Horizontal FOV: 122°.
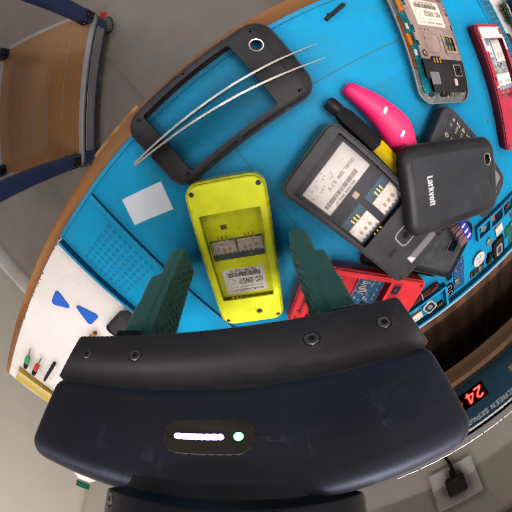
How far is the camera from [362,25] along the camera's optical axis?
0.088m

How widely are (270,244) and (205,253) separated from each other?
4.2 cm

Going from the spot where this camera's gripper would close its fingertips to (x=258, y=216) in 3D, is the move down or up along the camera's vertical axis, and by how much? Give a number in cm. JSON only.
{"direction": "up", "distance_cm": 2.2}

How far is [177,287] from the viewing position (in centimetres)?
12.4

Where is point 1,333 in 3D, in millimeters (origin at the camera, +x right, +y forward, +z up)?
(-1435, 744, -437)

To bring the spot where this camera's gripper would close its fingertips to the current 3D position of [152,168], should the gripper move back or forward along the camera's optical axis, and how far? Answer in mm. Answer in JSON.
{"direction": "back", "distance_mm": 19}

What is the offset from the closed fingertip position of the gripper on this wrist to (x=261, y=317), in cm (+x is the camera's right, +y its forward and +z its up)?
(1.5, 2.8, -5.0)

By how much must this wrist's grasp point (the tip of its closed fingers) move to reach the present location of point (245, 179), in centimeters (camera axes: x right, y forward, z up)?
(0.5, -2.4, 4.0)

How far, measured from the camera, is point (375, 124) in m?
0.117

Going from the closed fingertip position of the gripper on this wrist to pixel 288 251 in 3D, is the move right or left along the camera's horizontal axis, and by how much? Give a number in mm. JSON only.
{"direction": "right", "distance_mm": 34}

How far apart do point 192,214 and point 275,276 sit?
0.068 meters

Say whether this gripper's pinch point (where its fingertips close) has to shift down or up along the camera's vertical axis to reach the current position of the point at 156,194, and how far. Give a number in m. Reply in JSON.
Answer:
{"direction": "up", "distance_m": 0.037}

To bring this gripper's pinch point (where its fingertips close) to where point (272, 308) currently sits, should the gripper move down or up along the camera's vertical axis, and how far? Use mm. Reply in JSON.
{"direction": "down", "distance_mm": 42}

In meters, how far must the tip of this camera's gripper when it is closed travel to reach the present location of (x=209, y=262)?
0.020

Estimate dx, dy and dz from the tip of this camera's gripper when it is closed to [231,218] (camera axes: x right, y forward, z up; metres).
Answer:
(-0.004, -0.008, 0.021)

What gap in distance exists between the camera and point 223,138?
0.418 feet

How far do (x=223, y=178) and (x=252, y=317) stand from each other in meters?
0.106

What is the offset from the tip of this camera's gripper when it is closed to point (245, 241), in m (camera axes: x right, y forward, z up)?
(0.004, -0.001, 0.007)

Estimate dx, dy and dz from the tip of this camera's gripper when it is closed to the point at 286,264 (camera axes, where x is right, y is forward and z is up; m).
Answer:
(0.033, 0.020, -0.008)

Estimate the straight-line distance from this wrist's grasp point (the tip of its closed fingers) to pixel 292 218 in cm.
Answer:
4.2
